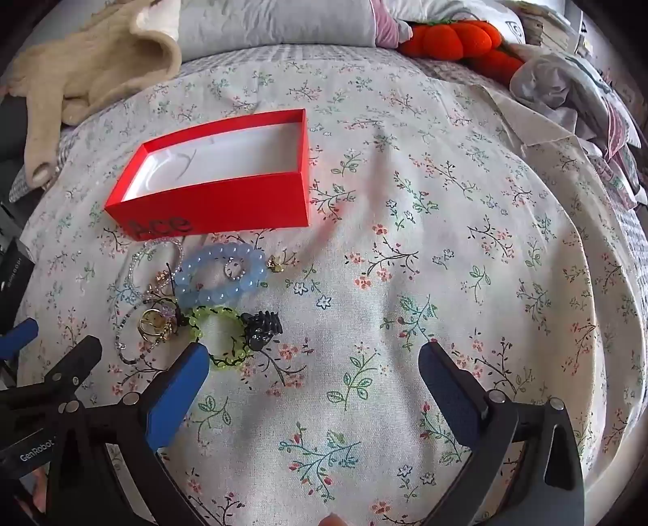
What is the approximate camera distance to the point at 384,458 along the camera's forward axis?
114 millimetres

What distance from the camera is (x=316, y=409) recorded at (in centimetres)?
12.9

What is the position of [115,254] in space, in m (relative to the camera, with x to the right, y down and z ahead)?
(-0.205, -0.019, 0.192)

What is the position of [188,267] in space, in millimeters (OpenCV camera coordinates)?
(-106, -4, 186)

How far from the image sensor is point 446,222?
0.197 meters

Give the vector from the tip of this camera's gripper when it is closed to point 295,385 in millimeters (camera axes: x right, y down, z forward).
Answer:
(-14, 31, 9)

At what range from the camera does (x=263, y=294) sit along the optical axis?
0.168 meters

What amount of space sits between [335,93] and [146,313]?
407 mm

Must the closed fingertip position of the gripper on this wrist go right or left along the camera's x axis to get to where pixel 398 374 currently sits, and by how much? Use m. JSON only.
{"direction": "right", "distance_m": 0.050}

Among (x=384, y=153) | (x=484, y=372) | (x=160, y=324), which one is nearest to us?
(x=484, y=372)

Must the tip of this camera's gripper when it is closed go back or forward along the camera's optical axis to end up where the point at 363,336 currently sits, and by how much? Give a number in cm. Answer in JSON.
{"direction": "forward", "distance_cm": 2.6}

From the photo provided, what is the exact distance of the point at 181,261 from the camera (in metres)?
0.191

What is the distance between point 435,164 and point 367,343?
20.9 centimetres

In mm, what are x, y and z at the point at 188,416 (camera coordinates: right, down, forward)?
(-81, 90, 122)

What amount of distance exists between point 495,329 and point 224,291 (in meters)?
0.206

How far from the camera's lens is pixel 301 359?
148 millimetres

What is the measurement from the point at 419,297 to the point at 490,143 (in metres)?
0.310

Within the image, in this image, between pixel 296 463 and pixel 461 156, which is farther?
pixel 461 156

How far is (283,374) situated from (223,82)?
0.474 m

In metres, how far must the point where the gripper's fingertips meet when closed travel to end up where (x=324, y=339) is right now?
0.026

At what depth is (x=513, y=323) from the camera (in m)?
0.152

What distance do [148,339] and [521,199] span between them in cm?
40.0

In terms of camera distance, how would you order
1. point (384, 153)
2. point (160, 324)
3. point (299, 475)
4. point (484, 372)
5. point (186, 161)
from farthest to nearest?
point (384, 153), point (186, 161), point (160, 324), point (484, 372), point (299, 475)

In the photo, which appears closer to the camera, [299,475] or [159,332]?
[299,475]

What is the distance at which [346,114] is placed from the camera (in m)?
0.295

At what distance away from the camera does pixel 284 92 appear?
33.8cm
